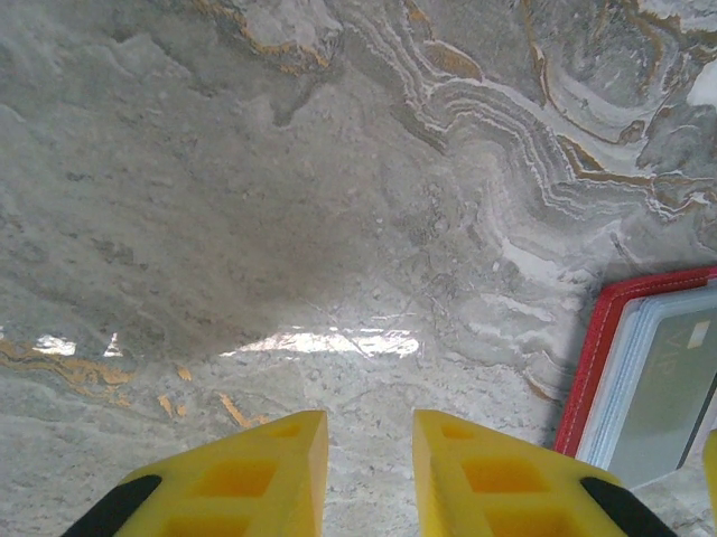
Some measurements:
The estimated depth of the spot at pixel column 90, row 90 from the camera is 78 mm.
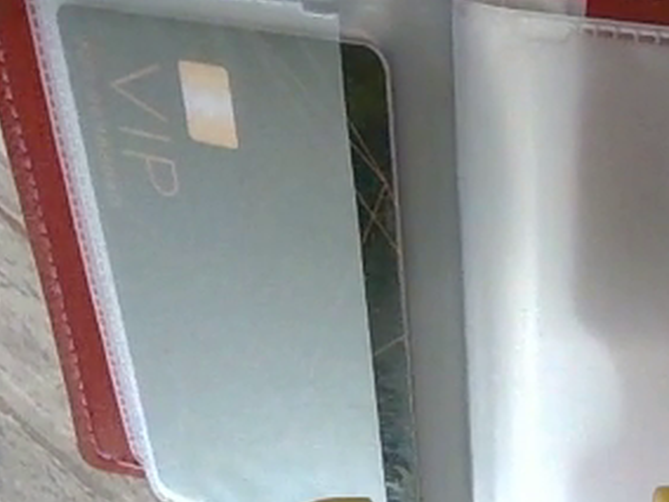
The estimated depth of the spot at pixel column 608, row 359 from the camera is 108 mm.
